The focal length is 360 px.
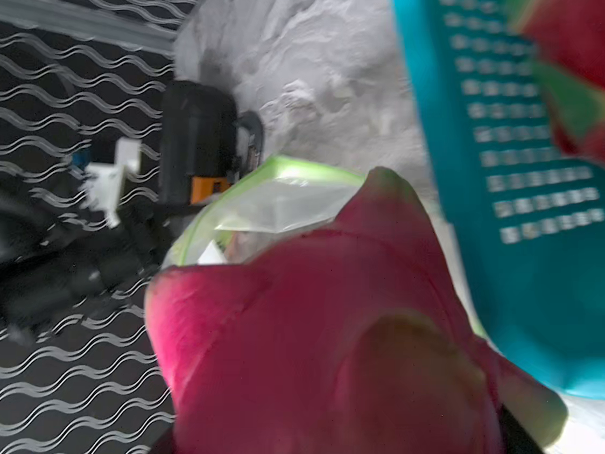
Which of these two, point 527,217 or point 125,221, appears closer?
point 527,217

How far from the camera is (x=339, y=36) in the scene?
1.149 ft

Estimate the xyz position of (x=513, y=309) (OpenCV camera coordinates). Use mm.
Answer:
(83, 30, 133)

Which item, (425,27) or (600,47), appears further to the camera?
(425,27)

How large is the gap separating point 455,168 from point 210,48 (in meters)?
0.558

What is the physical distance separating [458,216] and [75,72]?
77.2cm

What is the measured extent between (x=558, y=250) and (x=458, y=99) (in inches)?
3.04

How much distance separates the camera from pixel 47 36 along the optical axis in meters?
0.678

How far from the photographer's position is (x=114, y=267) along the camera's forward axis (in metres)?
0.371

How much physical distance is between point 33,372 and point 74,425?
0.363 ft

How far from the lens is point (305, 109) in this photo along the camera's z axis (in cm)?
40.0

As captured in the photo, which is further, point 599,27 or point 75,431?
point 75,431

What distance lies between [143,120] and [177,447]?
785 millimetres

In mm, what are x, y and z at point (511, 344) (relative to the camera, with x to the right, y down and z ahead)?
(81, 42, 132)

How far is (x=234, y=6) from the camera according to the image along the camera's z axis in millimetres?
523

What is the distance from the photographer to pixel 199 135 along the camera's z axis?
19.76 inches

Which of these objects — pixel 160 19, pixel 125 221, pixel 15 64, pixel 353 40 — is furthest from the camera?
pixel 160 19

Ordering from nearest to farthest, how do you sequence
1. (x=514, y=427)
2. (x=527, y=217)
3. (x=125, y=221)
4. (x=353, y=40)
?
1. (x=514, y=427)
2. (x=527, y=217)
3. (x=353, y=40)
4. (x=125, y=221)

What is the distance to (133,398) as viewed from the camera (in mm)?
738

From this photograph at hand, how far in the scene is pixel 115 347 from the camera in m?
0.720

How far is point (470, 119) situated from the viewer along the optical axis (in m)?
0.150

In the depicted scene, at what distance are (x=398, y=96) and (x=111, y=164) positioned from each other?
0.297 metres

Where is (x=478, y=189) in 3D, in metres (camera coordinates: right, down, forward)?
(0.074, -0.015, 0.143)
